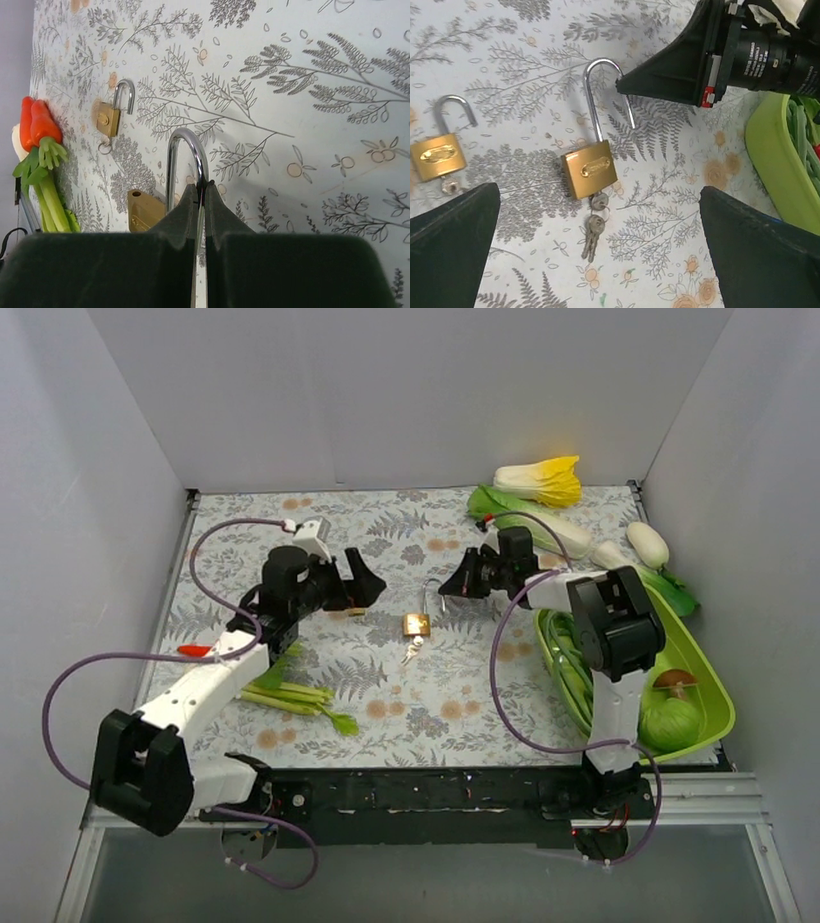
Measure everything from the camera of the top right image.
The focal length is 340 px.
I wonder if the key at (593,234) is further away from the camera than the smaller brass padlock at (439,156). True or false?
true
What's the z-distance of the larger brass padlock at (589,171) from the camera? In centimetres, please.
I'd say 33.4 cm.
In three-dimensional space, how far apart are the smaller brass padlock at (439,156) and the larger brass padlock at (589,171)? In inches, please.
Around 5.3 in, point to point.
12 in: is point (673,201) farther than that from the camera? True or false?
true
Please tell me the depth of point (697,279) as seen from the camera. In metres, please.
0.403 m or so.
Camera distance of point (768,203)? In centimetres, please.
49.9 cm, roughly.
